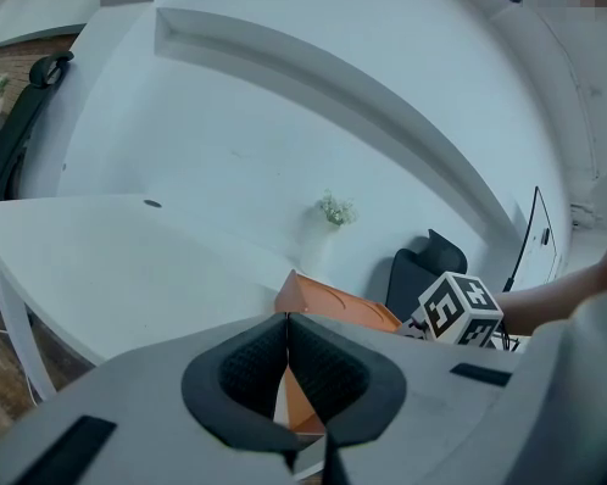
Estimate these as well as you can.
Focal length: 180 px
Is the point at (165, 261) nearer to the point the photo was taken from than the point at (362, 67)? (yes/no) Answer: Yes.
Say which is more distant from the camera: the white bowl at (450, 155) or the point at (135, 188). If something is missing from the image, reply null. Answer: null
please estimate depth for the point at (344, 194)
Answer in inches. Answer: Around 29.6 in.
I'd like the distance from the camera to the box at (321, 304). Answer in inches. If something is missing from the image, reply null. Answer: Around 12.5 in.
